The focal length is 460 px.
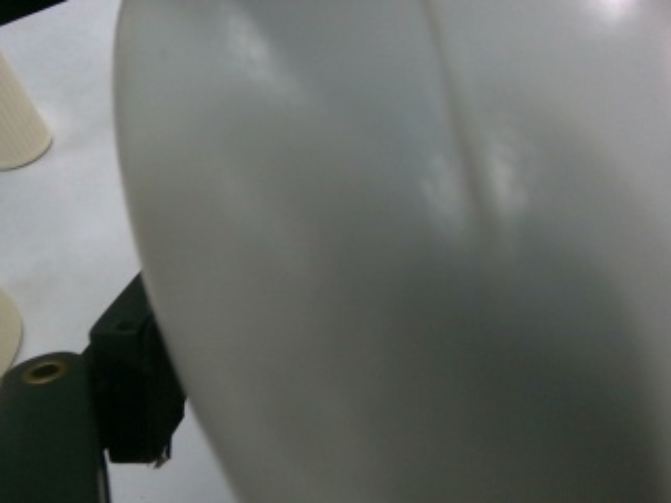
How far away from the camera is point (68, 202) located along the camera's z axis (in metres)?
0.301

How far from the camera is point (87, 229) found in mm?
285

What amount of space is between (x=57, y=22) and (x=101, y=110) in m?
0.198

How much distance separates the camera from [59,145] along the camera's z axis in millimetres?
339

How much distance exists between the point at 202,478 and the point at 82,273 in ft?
0.474

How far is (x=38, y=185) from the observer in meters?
0.311

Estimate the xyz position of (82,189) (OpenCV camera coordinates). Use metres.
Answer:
(-0.179, -0.044, 0.308)

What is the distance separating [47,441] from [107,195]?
286mm

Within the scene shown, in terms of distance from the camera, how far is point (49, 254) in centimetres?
27.2

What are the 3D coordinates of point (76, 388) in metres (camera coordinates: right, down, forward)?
(-0.038, 0.020, 0.063)

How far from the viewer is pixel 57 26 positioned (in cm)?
46.7

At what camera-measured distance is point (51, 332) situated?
9.39 inches

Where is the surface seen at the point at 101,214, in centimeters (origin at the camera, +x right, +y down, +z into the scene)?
(-15.7, -2.5, 29.3)

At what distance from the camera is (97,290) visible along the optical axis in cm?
25.6

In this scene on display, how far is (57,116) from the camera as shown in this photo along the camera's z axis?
363mm
